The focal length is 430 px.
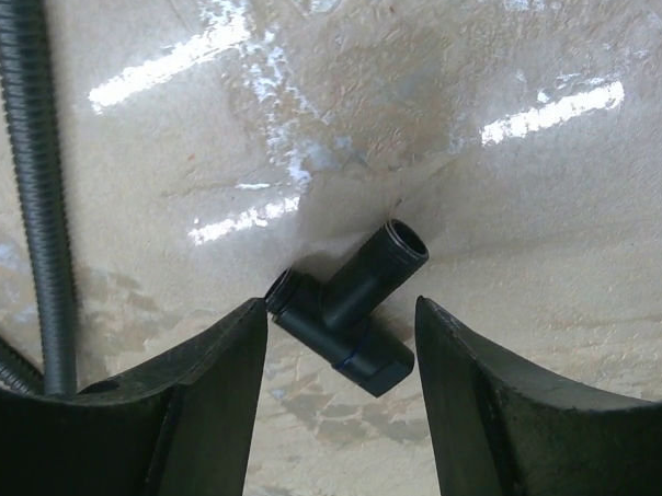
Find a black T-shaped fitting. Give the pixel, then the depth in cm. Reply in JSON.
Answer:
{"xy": [352, 299], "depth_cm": 15.7}

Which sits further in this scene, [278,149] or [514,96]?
[278,149]

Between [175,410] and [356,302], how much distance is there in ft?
0.31

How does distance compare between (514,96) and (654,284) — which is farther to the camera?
(654,284)

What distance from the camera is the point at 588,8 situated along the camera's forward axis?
119 millimetres

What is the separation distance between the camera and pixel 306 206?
0.538 feet

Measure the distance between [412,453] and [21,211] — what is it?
0.710ft

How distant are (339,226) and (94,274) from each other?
0.384 ft

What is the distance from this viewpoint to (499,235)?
0.16m

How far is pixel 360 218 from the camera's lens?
0.534ft

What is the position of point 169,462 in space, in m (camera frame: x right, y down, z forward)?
(-0.025, 0.033, 0.067)

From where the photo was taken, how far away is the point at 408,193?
0.15 meters

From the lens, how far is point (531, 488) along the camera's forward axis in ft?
0.20

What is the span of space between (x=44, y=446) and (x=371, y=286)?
0.12 metres

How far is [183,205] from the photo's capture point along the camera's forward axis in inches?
6.79

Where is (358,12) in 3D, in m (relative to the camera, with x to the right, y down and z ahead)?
(0.008, -0.071, 0.130)

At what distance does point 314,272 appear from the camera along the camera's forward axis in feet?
0.58

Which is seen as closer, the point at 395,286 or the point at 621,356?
the point at 395,286
